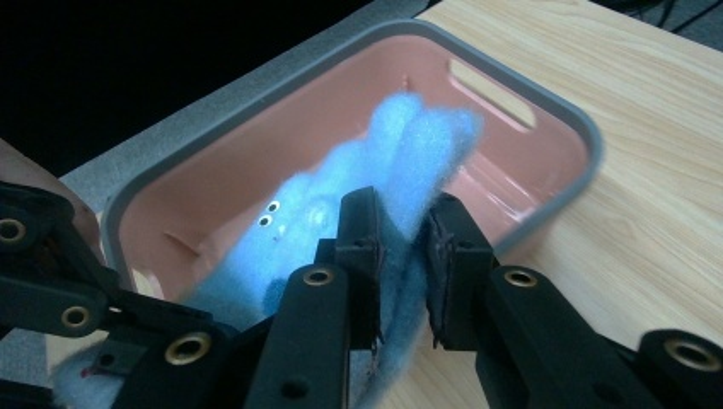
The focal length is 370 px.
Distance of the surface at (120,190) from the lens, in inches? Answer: 9.7 inches
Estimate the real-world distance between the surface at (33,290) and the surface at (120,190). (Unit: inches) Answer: 7.5 inches
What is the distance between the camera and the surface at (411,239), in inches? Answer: 3.5 inches
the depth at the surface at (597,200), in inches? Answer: 10.5 inches
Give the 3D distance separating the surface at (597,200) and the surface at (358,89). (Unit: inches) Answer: 7.9 inches
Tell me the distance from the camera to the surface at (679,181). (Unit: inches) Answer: 10.3 inches
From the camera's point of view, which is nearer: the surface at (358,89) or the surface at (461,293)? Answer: the surface at (461,293)
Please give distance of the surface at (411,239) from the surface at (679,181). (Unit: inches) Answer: 10.8 inches
